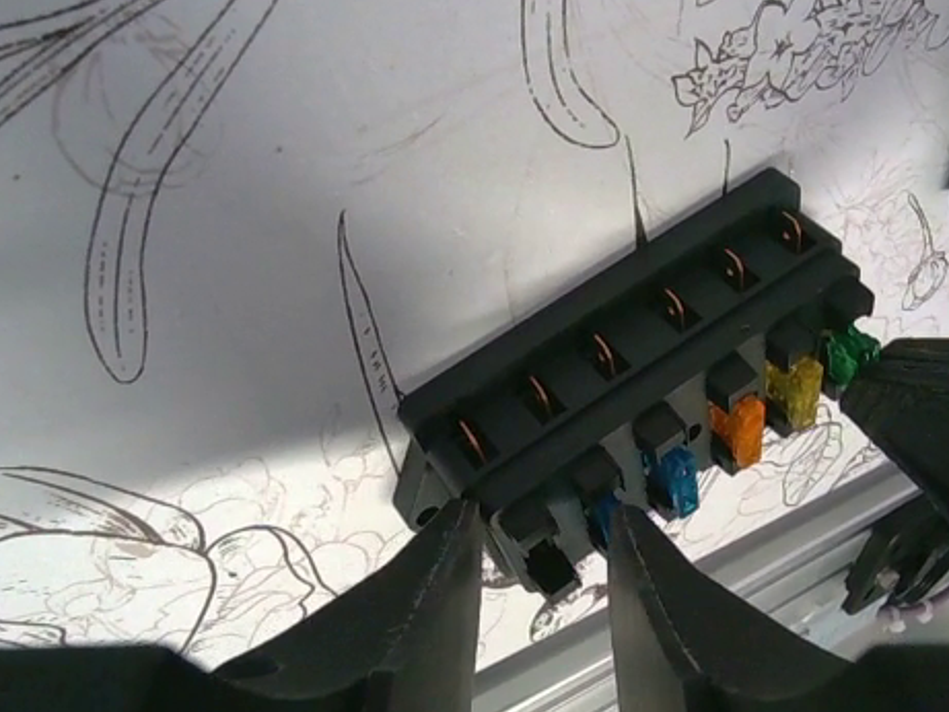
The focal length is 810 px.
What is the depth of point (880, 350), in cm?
16.0
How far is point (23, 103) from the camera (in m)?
0.090
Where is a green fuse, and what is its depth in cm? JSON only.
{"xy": [851, 346], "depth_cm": 16.6}
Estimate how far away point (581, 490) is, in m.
0.150
